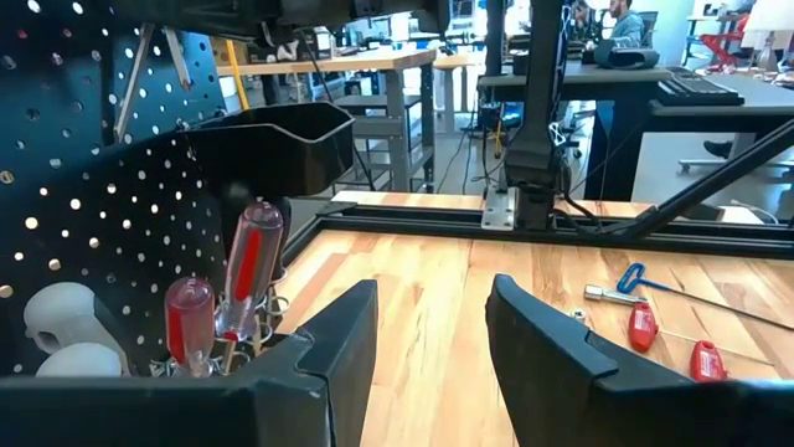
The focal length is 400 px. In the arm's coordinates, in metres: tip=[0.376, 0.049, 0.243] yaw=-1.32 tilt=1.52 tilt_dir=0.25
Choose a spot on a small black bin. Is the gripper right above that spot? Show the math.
Small black bin: at (277, 148)
Where the gripper would land: below the picture
Error right in the picture: about -0.094 m
Error up in the picture: about 0.179 m
Picture right, in the arm's axes = (cos(yaw), sin(yaw)) = (cos(-1.32), sin(-1.32)) = (0.248, -0.969)
Picture up, in the arm's axes = (-sin(yaw), cos(yaw)) = (0.969, 0.248)
Move = error right * picture right + error up * picture up = -0.094 * (0.248, -0.969) + 0.179 * (0.969, 0.248) = (0.150, 0.135) m
Target = tip + move = (0.376, 0.049) + (0.150, 0.135) = (0.526, 0.184) m
Length of the move = sqrt(0.150^2 + 0.135^2) = 0.202 m
Lined up (within 0.02 m)? 0.202 >= 0.02, so no
